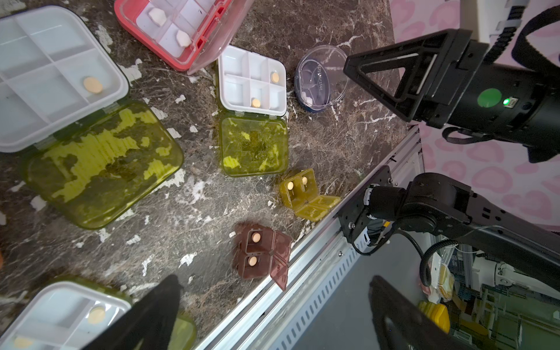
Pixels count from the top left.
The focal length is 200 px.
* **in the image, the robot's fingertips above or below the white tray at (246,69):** Below.
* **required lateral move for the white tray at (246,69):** Left.
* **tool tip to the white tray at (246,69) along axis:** 19.4 cm.
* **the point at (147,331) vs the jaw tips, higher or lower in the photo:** Lower.
